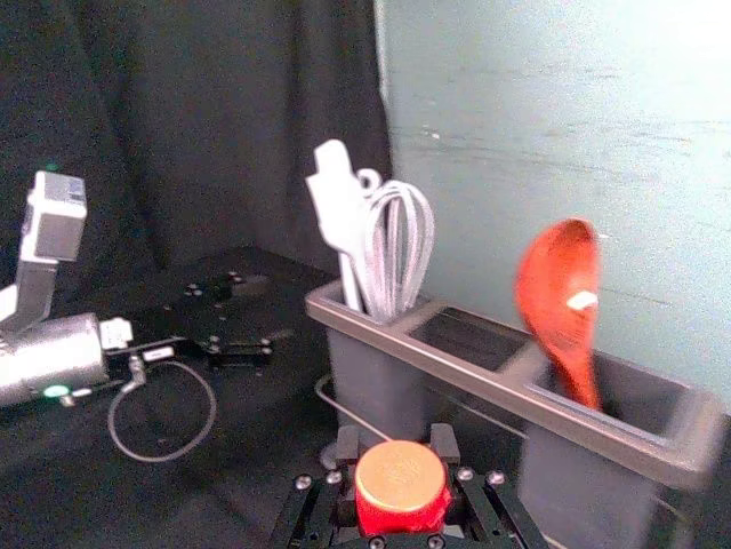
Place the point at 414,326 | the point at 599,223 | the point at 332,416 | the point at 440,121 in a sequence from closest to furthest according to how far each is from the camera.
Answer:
the point at 414,326 → the point at 332,416 → the point at 599,223 → the point at 440,121

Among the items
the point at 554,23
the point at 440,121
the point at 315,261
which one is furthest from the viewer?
the point at 315,261

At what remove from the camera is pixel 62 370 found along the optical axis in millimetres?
332

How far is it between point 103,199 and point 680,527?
0.793 meters

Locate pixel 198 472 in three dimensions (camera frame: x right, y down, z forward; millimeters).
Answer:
(-144, 171, 388)

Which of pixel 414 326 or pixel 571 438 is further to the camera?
pixel 414 326

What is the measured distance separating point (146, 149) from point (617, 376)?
2.420ft

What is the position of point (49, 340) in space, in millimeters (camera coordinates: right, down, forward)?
(-234, 48, 331)

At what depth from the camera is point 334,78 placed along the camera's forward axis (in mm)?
841

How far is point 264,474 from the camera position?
383 mm

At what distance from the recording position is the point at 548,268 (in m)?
0.218

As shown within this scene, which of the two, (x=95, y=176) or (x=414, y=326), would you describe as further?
(x=95, y=176)

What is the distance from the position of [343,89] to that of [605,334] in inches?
25.62

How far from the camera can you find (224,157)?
2.642 feet

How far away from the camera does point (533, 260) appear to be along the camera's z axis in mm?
209

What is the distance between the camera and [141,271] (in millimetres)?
774

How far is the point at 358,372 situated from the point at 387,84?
71.9 centimetres

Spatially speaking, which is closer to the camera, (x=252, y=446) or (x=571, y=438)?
(x=571, y=438)

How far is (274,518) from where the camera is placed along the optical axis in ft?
1.127

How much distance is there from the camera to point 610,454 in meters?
0.190

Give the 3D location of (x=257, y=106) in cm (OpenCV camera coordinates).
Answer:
(-19.3, -30.3, 80.6)

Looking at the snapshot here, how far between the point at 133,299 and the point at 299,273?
0.268 meters

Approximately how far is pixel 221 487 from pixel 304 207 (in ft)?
2.107
